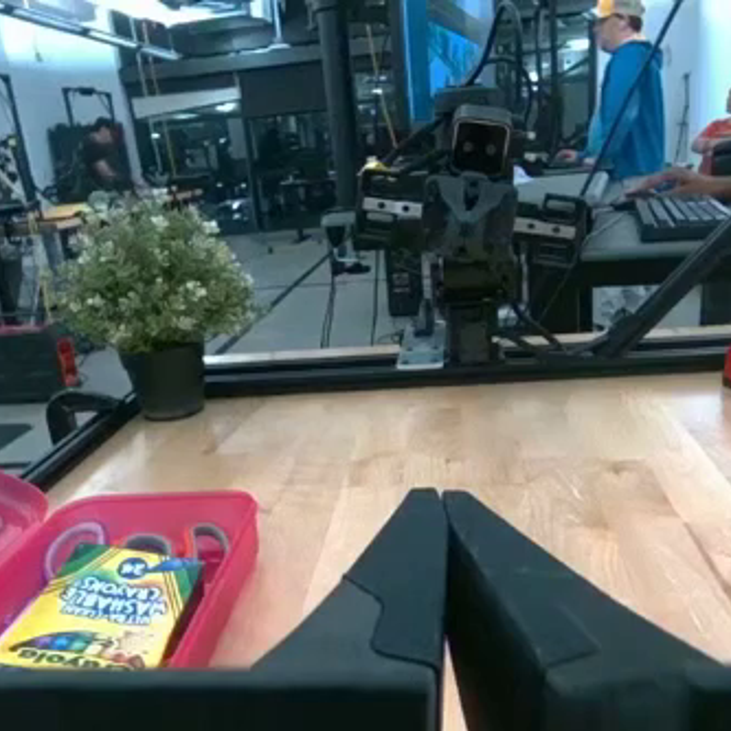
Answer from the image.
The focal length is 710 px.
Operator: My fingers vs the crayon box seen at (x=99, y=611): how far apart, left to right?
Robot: Left 14.8 centimetres
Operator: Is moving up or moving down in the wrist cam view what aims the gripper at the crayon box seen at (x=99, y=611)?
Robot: Down
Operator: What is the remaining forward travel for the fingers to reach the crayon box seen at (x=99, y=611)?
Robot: 19.4 centimetres
